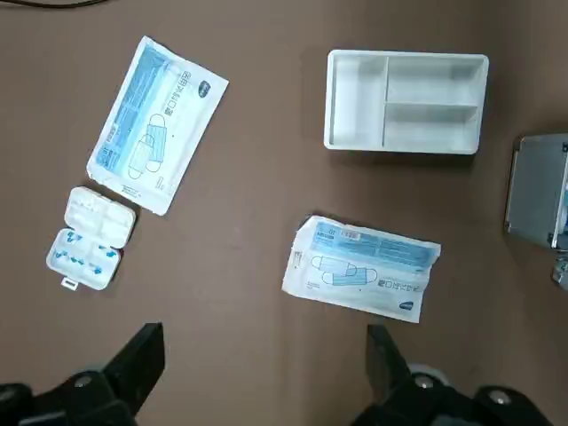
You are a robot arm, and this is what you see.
[INFO] point [296, 206] z distance from camera: 57.6 cm.
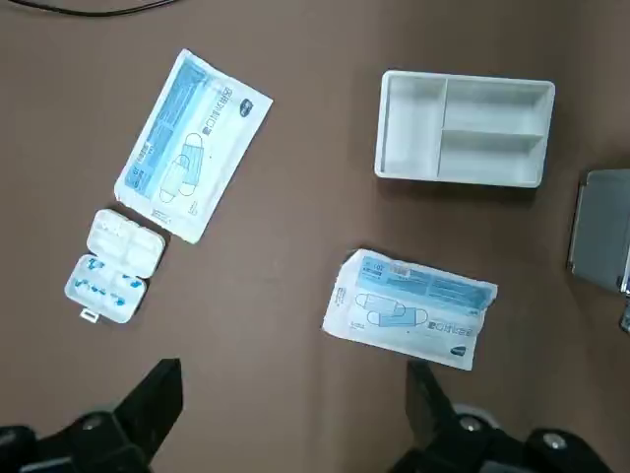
[INFO] point [125, 459] z distance from camera: 7.6 cm.
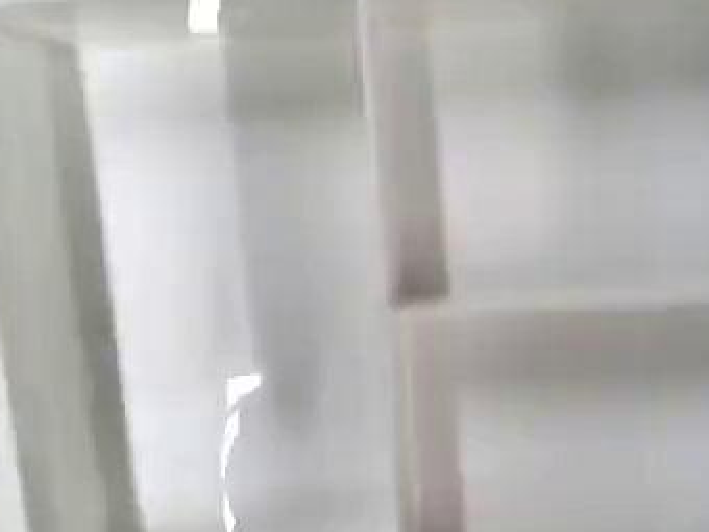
[INFO] point [178, 370] z distance from camera: 20.3 cm.
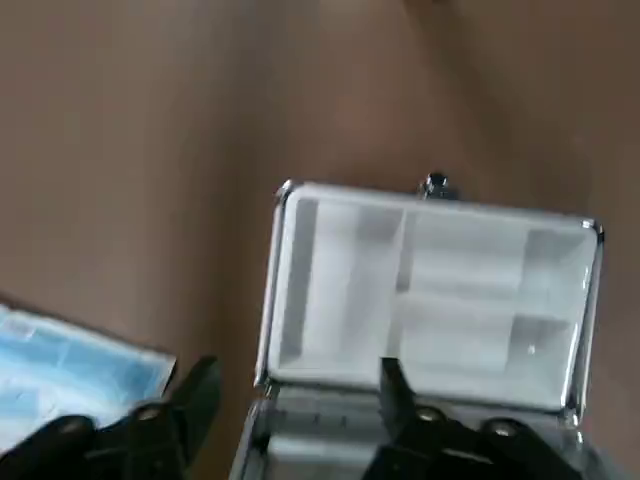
[INFO] point [281, 314] z distance from camera: 26.5 cm.
